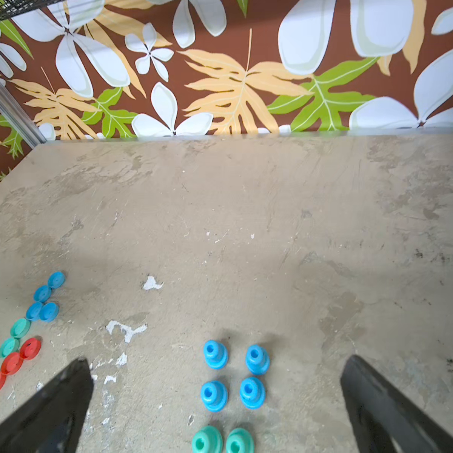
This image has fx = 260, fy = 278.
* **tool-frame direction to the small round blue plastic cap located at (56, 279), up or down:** down
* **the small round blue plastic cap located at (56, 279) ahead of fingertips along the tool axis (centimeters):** 28
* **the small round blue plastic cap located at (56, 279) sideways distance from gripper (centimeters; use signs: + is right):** -26
